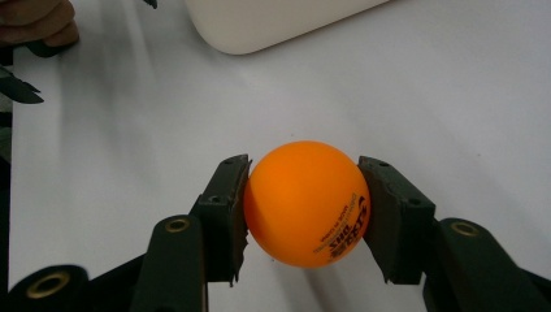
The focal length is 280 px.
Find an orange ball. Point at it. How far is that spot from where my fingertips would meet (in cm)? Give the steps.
Where the fingertips would meet: pixel (297, 177), depth ≈ 11.2 cm
Orange ball: pixel (307, 207), depth ≈ 6.3 cm
Ahead = object depth - fingertip depth = 6.3 - 11.2 = -4.9 cm
Right of the fingertips ≈ -0.2 cm
Down from the fingertips ≈ 0.3 cm
Total distance = √(ahead² + right² + down²) = √((-4.9)² + (-0.2)² + 0.3²) = 4.9 cm
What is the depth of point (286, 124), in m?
0.176
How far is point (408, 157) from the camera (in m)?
0.157
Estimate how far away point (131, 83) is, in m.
0.206
